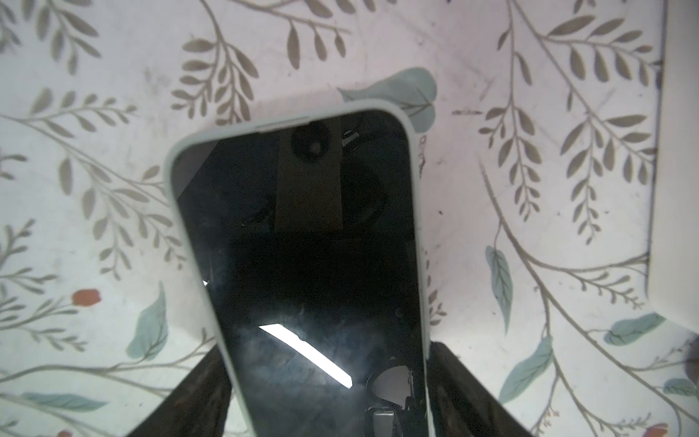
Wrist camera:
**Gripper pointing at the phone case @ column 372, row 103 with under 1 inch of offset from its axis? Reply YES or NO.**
NO.

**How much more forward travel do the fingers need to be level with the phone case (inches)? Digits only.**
0.8

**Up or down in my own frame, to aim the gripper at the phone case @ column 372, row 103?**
up

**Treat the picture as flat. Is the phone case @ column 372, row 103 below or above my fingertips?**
Above.

